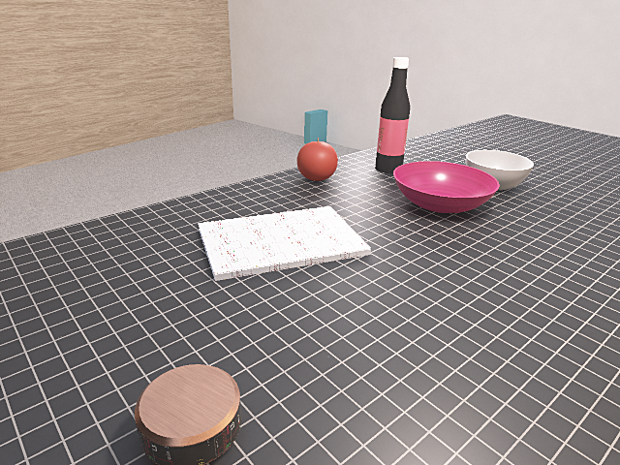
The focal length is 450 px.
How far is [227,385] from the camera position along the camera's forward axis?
387 millimetres

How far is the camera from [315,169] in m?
0.878

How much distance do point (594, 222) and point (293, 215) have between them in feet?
1.717

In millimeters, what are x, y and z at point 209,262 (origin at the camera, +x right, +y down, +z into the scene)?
(-140, 41, 628)

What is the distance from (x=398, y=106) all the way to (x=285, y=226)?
0.382m

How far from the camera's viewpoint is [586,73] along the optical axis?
2422 mm

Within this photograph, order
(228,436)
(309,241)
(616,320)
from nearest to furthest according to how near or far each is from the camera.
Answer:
(228,436), (616,320), (309,241)

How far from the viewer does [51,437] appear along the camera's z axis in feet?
1.235

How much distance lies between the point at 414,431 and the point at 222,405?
167mm

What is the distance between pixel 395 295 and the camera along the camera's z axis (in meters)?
0.570

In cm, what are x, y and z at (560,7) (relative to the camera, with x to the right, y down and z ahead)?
(133.2, -119.8, 239.3)

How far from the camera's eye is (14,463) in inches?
13.97

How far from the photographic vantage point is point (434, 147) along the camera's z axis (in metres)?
1.154

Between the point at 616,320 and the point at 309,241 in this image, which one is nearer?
the point at 616,320

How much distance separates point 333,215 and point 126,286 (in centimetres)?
34.1

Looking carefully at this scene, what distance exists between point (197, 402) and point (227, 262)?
0.861ft

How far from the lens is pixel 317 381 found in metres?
0.440

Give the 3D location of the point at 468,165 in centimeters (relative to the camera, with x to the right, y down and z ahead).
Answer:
(31.7, -13.5, 90.0)

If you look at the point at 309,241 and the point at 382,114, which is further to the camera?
the point at 382,114

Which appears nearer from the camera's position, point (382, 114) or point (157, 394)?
point (157, 394)

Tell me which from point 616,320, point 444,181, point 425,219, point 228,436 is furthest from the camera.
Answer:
point 444,181

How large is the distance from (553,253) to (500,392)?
1.089 feet

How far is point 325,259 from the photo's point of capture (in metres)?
0.636
